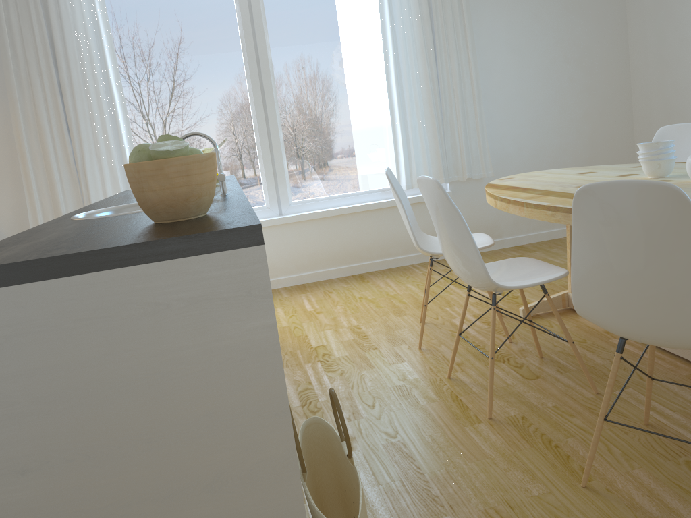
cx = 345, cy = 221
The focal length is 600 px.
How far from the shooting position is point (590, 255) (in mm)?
1557

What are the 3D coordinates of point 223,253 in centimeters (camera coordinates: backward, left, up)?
(-110, 22, -6)

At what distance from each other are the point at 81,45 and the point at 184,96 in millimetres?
747

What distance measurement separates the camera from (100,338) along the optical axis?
1.07 meters

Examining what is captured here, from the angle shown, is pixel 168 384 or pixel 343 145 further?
pixel 343 145

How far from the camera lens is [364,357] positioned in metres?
2.95

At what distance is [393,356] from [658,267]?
1670 millimetres

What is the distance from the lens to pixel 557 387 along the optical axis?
2.36 metres

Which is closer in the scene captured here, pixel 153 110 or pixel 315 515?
pixel 315 515

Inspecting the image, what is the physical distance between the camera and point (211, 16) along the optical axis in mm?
4377

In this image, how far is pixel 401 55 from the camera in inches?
179

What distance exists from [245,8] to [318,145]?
3.72ft

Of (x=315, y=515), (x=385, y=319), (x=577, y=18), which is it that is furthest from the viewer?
(x=577, y=18)

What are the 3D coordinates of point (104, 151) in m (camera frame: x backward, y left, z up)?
(-4.16, 1.68, 0.49)

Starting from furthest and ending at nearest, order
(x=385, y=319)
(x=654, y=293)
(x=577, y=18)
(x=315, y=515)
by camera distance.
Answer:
(x=577, y=18) > (x=385, y=319) > (x=654, y=293) > (x=315, y=515)

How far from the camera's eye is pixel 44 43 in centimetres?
402

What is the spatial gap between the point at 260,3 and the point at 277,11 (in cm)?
14

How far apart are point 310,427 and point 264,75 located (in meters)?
3.29

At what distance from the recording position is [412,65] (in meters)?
4.53

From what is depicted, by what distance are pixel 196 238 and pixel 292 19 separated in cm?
375

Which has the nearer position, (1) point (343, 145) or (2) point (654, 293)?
(2) point (654, 293)

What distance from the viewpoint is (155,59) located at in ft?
14.2

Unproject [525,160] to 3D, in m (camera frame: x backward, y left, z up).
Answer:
(-4.91, -1.48, 0.50)
